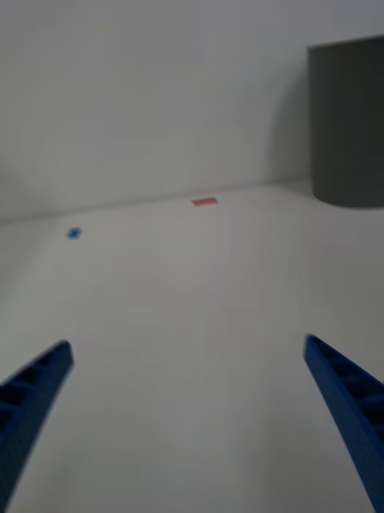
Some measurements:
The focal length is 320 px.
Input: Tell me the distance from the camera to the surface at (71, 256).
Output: approx. 47.0 centimetres
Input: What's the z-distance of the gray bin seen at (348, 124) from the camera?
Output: approx. 42.5 centimetres
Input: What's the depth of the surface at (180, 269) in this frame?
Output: approx. 40.4 centimetres
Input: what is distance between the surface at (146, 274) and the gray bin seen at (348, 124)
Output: approx. 33.9 centimetres
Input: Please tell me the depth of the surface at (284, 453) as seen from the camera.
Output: approx. 19.8 centimetres
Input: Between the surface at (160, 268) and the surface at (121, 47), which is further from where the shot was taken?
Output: the surface at (121, 47)
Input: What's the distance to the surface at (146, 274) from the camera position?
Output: approx. 40.5 centimetres
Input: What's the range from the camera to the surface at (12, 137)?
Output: approx. 55.9 centimetres
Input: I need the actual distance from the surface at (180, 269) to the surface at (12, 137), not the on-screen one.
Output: approx. 41.5 centimetres
